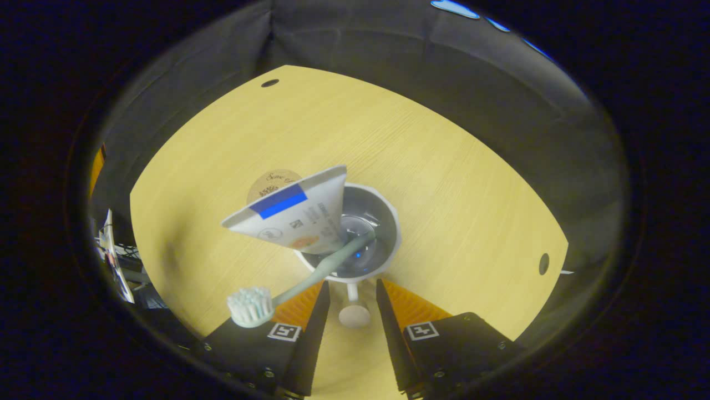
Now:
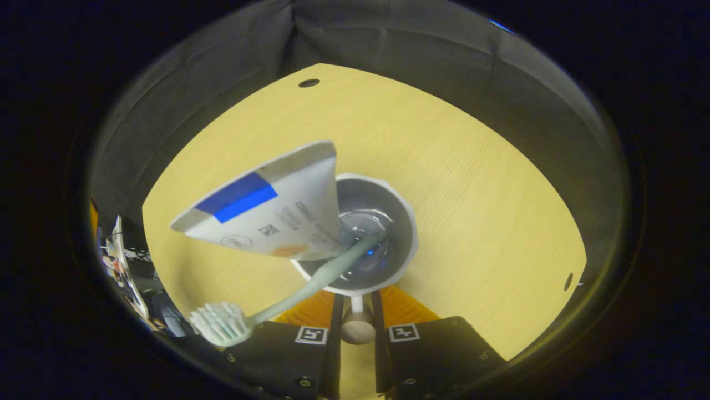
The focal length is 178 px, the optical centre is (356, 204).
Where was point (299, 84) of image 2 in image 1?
[262, 84]
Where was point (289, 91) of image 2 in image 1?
[256, 91]
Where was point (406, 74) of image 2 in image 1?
[355, 70]
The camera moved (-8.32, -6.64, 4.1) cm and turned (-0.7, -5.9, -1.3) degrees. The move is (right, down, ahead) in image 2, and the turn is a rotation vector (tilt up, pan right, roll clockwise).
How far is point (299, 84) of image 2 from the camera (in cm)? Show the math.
Match in image 1: (262, 84)
Lens distortion: too large to triangulate
Depth ≈ 34.2 cm
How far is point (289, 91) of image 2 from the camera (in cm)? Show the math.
Match in image 1: (256, 91)
Lens distortion: too large to triangulate
Depth ≈ 33.0 cm
